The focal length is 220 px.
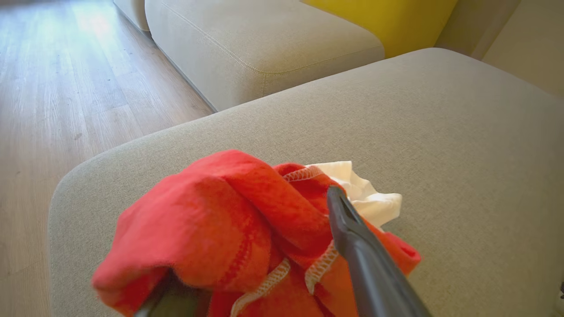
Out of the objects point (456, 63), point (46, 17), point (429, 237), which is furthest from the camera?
point (46, 17)

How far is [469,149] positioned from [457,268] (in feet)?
0.73

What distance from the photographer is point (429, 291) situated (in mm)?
213

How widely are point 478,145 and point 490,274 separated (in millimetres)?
232

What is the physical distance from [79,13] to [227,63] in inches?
86.72

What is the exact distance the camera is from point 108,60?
1.24 m

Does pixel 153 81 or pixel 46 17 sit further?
pixel 46 17

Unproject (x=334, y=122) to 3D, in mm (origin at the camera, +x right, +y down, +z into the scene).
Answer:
(89, -63, 378)

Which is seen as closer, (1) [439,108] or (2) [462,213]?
(2) [462,213]

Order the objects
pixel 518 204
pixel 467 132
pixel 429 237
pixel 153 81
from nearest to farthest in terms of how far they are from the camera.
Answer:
pixel 429 237
pixel 518 204
pixel 467 132
pixel 153 81

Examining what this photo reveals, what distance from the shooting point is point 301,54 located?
60.5 cm

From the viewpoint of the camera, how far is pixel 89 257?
0.762ft

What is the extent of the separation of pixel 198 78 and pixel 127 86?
19.85 inches

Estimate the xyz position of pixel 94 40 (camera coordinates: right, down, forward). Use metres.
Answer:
(-1.266, -0.803, 1.416)

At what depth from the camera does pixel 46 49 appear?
4.333ft

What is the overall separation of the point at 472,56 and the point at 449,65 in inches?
15.00

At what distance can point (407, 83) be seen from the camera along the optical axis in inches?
19.70

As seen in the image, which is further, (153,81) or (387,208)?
(153,81)

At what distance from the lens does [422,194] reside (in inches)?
11.35

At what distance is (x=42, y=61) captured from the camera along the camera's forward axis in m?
1.22

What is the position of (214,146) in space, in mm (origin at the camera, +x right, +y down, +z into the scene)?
(-100, -19, 325)

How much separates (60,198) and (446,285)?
1.585 ft

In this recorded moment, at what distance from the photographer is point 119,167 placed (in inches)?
12.15
